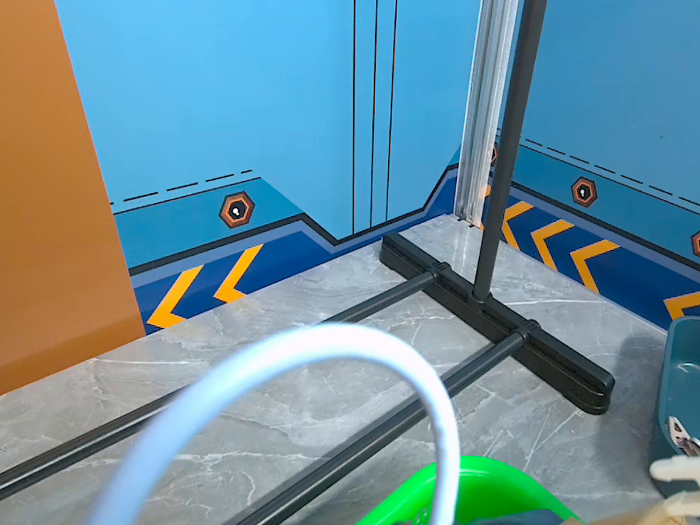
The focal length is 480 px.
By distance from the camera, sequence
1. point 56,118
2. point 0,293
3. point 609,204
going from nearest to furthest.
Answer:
point 56,118, point 0,293, point 609,204

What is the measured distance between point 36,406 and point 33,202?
0.618 feet

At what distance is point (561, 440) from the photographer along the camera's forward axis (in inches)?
18.62

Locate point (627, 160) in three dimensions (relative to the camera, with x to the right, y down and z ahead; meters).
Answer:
(0.419, -0.144, 0.663)

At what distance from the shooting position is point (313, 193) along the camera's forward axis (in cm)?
70.9

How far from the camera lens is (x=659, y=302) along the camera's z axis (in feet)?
2.23

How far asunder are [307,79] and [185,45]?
5.95 inches

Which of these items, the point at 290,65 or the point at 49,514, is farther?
the point at 290,65

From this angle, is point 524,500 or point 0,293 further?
point 0,293

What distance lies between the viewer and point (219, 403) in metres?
0.06

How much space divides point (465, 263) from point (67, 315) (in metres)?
0.52

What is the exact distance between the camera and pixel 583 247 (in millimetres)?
766

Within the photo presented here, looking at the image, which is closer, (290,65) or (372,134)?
(290,65)

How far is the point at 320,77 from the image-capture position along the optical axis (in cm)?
63.9

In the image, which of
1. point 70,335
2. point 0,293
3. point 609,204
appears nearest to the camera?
point 0,293

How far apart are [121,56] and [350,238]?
15.29 inches

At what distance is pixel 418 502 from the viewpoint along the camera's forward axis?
1.080 ft

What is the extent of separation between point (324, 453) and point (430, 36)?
1.892 feet

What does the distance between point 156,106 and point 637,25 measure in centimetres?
60.8

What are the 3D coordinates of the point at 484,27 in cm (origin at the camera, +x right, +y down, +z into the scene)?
(22.4, -36.2, 76.7)

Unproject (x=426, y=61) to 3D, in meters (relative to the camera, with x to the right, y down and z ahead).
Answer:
(0.122, -0.291, 0.736)

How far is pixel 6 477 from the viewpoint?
42.7 centimetres

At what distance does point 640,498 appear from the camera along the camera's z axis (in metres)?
0.41
